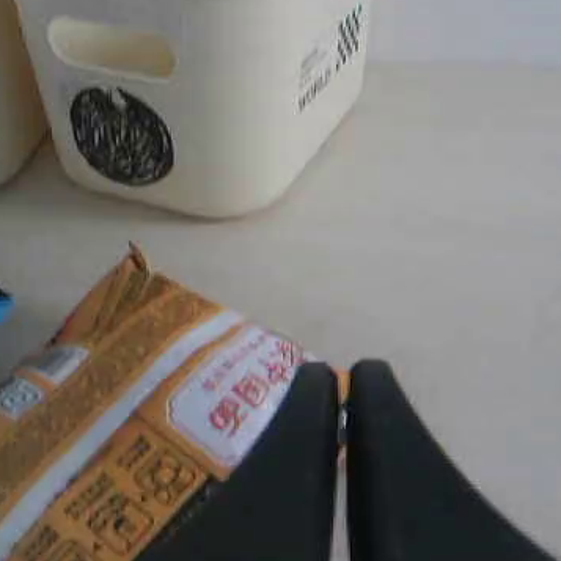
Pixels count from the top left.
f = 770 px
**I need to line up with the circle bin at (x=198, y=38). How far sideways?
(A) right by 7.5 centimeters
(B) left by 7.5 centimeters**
(B) left by 7.5 centimeters

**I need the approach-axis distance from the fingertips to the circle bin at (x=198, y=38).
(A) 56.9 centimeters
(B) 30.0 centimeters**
(B) 30.0 centimeters

